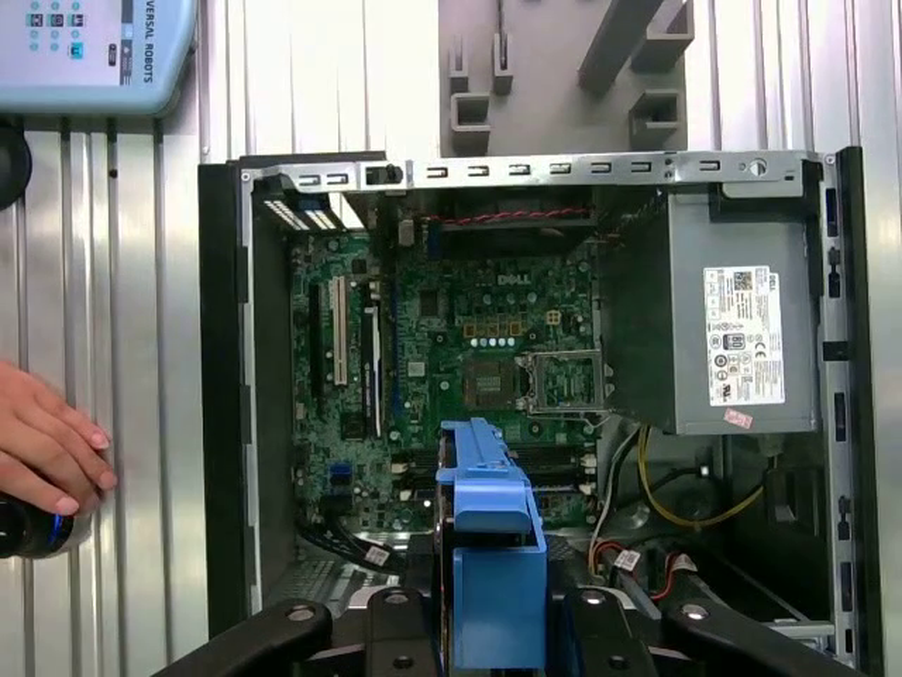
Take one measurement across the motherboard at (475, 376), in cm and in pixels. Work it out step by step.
Physical span ≈ 24.5 cm
Edge pixels: (294, 379), (603, 375)
Span in the image = √((603 - 294)² + (379 - 375)²) = 309 px
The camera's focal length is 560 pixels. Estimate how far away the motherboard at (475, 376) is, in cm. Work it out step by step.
Depth = focal length × physical span / span in the image = 560 × 24.5 / 309 = 44.4 cm
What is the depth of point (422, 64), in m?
0.478
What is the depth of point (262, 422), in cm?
32.3
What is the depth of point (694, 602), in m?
0.111
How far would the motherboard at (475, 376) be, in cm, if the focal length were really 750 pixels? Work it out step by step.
Depth = focal length × physical span / span in the image = 750 × 24.5 / 309 = 59.5 cm
